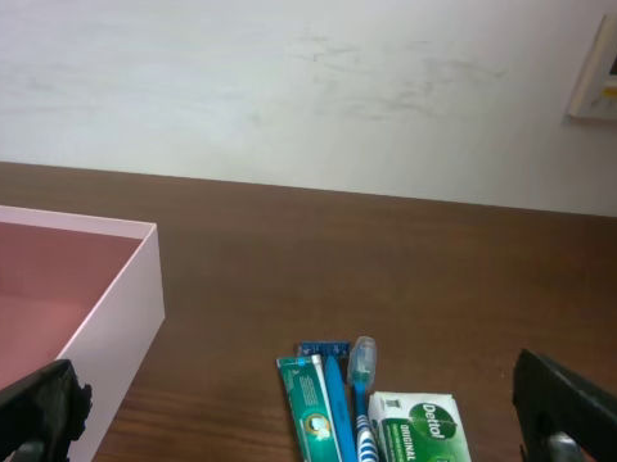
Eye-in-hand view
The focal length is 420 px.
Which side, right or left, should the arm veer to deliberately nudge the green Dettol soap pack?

right

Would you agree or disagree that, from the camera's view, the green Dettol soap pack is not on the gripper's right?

disagree

